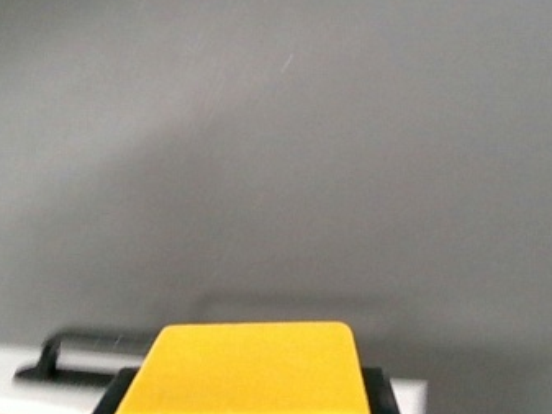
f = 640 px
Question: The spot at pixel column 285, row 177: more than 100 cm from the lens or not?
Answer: no

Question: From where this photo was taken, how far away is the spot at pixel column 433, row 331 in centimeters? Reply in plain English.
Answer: From the viewpoint of this photo, the spot at pixel column 433, row 331 is 50.4 cm away.

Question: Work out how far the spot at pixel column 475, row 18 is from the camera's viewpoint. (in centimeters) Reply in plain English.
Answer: The scene depth at the spot at pixel column 475, row 18 is 45.3 cm.

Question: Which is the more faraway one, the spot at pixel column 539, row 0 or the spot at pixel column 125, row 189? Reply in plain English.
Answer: For the spot at pixel column 539, row 0 versus the spot at pixel column 125, row 189, the deeper object is the spot at pixel column 125, row 189.

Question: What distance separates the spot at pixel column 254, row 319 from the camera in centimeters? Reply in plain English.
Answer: In this image, the depth of the spot at pixel column 254, row 319 is roughly 53.8 cm.

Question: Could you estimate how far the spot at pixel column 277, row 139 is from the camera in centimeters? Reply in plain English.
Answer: The distance from the camera to the spot at pixel column 277, row 139 comes out to 50.5 cm.

